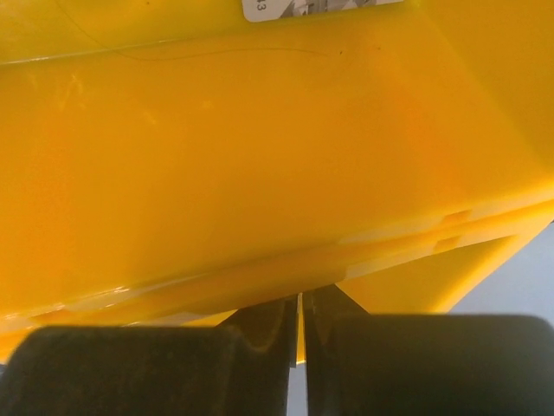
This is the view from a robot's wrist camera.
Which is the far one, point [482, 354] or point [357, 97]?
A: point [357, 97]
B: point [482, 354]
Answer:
A
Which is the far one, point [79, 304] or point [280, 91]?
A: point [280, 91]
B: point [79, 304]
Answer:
A
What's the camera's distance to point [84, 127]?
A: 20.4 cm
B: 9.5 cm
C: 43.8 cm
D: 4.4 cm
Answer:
B
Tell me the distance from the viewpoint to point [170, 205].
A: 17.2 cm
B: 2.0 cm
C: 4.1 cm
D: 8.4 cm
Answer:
D
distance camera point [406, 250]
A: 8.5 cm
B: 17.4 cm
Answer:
A
